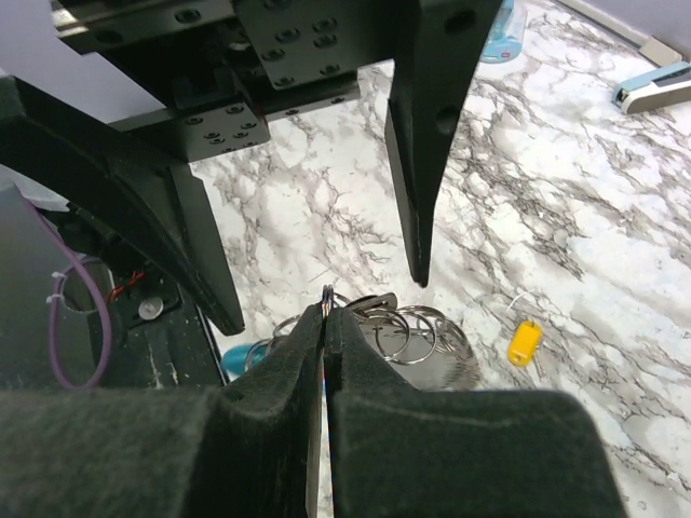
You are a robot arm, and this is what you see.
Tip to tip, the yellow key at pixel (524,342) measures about 2.0 inches.
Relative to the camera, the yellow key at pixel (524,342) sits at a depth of 16.4 inches.
